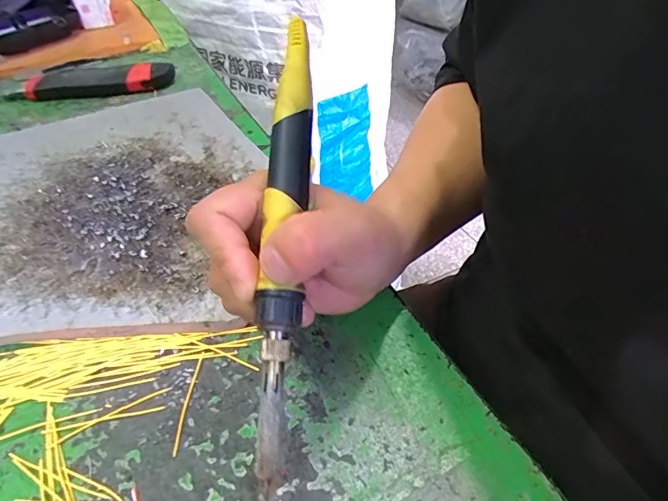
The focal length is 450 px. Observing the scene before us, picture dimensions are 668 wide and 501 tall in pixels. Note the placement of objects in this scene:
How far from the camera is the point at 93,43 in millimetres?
561

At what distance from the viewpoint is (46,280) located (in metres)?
0.259

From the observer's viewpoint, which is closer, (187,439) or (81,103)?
(187,439)

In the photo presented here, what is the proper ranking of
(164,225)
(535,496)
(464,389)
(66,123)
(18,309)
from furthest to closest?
(66,123)
(164,225)
(18,309)
(464,389)
(535,496)

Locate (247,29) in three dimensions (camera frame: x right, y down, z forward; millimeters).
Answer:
(-109, -279, 566)

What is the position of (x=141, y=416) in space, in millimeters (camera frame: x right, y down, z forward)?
(-90, 78, 211)

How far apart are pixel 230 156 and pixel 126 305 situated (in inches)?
6.03

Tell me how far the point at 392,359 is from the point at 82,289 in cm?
17.7

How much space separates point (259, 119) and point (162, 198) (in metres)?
0.402

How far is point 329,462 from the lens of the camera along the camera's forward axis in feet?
0.640

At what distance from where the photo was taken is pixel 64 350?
236 mm

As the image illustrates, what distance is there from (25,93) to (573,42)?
49.6cm

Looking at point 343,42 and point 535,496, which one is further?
point 343,42

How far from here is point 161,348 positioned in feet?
0.775

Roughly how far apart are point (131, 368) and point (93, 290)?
0.055 meters

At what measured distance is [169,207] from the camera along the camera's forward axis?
1.001 ft

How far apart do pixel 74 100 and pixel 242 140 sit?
0.216m

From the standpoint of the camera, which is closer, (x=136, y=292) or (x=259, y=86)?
(x=136, y=292)

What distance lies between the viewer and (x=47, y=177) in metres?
0.337

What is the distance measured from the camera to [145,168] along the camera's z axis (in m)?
0.340

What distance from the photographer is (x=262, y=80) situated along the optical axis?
613mm

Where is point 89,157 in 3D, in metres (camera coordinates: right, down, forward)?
(-0.194, -0.073, 0.355)

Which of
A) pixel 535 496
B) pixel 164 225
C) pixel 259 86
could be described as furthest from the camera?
pixel 259 86
